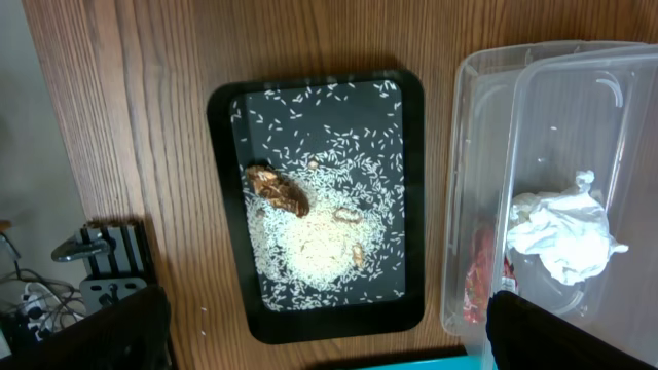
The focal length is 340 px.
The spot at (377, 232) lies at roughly 365 mm from the camera.
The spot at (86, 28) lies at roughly 294 mm from the camera.
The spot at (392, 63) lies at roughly 314 mm from the camera.
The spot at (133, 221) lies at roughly 352 mm from the camera.
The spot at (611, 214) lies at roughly 367 mm from the camera.
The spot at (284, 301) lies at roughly 388 mm from the camera.
